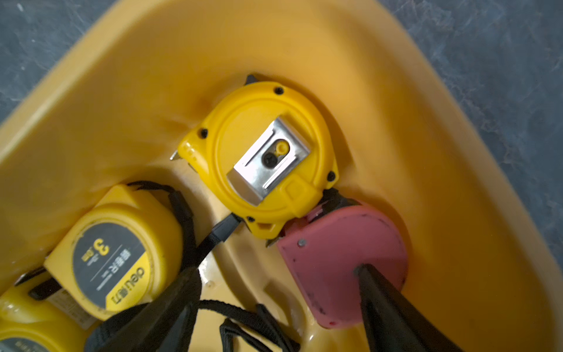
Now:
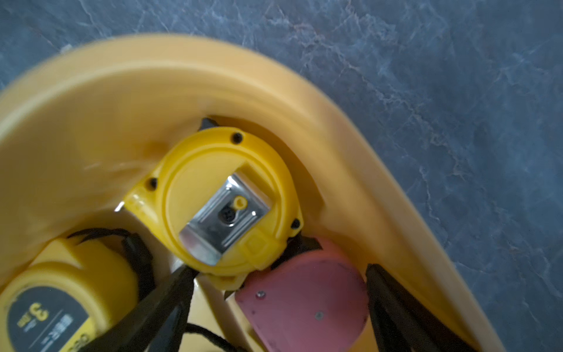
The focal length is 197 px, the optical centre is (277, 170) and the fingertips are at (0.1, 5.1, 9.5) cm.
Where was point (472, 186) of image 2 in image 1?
[523, 176]
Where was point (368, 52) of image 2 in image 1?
[423, 37]
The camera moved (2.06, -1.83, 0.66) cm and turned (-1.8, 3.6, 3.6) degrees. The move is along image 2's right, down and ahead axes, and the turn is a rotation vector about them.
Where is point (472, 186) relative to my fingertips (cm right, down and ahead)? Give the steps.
In image 1: (523, 176)
Lens distortion: small
Without the rotation = (523, 176) rotated by (1.8, -3.6, -3.6) degrees = (493, 156)
Parallax in y = 156 − 186 = -30 px
Pixels from centre = 156 − 170 = -14 px
Depth = (focal length × move down − pixels from centre × move ahead) ÷ parallax = (197 × (-1.83) − (-14) × 0.66) ÷ (-30) = (-360.51 − (-9.24)) ÷ (-30) = -351.27 ÷ (-30) = 11.7 cm
Right of the camera = (x − centre x) × depth ÷ focal length = (472 − 277) × 11.7 ÷ 197 = 11.6 cm
Down from the camera = (y − centre y) × depth ÷ focal length = (186 − 170) × 11.7 ÷ 197 = 1.0 cm
From the fingertips = (right, down, depth) − fingertips = (11.6, 1.0, 11.7) − (0.1, 5.1, 9.5) = (11.5, -4.1, 2.2) cm
Would the fingertips close on that exact spot? no
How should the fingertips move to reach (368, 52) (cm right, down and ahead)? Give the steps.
In image 1: (423, 37)
Lens distortion: small
Without the rotation = (423, 37) rotated by (1.8, -3.6, -3.6) degrees = (399, 25)
Parallax in x = 399 − 368 = 31 px
Pixels from centre = 399 − 277 = 122 px
Depth = (focal length × move right − pixels from centre × move ahead) ÷ parallax = (197 × 2.06 − 122 × 0.66) ÷ 31 = (405.82 − 80.52) ÷ 31 = 325.3 ÷ 31 = 10.5 cm
Right of the camera ≈ 4.9 cm
Down from the camera ≈ -5.8 cm
From the fingertips = (right, down, depth) − fingertips = (4.9, -5.8, 10.5) − (0.1, 5.1, 9.5) = (4.8, -10.9, 1.0) cm
Would the fingertips close on that exact spot? no
